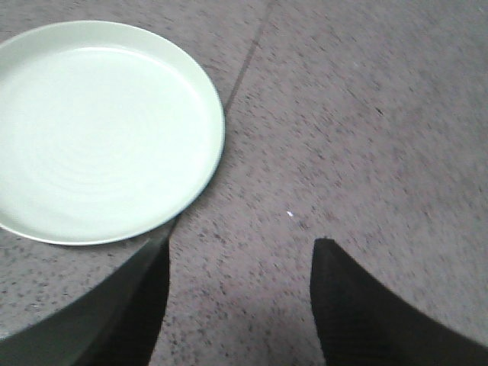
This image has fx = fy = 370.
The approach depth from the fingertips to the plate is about 17 centimeters.
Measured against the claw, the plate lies left.
